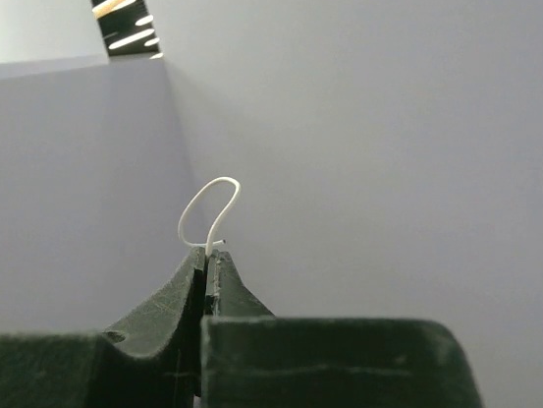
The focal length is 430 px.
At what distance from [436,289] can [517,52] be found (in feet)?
1.282

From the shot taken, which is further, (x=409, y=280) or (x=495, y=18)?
(x=409, y=280)

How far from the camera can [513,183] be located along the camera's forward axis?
64.7cm

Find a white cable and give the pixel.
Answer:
[208, 204]

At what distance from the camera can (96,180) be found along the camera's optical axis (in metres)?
0.889

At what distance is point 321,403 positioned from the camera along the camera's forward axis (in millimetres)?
31

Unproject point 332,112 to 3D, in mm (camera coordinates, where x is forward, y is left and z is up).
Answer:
(796, -109, 167)

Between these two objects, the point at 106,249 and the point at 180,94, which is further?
the point at 180,94

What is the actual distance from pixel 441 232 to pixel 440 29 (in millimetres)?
315

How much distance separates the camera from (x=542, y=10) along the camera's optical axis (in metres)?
0.562

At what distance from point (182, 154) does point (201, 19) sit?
0.325 m

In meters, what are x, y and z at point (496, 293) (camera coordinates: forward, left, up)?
(0.706, -0.352, -0.141)

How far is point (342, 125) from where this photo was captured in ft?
2.594

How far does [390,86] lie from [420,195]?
0.187 m

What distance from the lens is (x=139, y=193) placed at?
3.191 ft

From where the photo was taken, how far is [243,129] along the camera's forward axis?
94.4 centimetres

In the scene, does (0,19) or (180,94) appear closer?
(180,94)

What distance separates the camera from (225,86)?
0.941 meters
